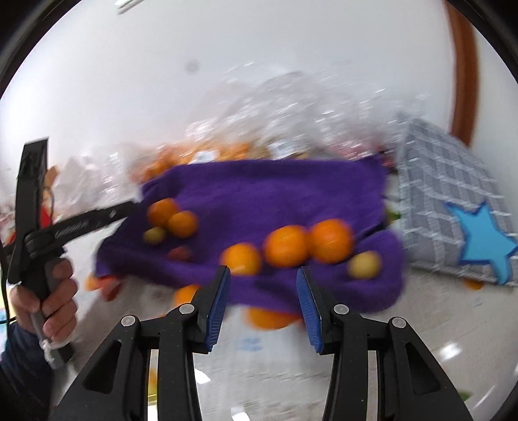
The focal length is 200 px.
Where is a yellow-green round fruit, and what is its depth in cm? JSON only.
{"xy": [365, 265], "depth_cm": 15.4}
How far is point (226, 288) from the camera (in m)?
0.099
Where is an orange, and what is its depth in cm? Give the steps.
Location: (285, 246)
Endpoints: (263, 249), (307, 244)
Apparent size = sqrt((307 - 263)^2 + (249 - 244)^2) = 44 px
Actual size ≈ 4.1 cm
Distance = focal length * actual size / apparent size = 200 * 4.1 / 44 = 18.6 cm
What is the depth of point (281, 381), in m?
0.113
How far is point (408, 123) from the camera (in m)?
0.227
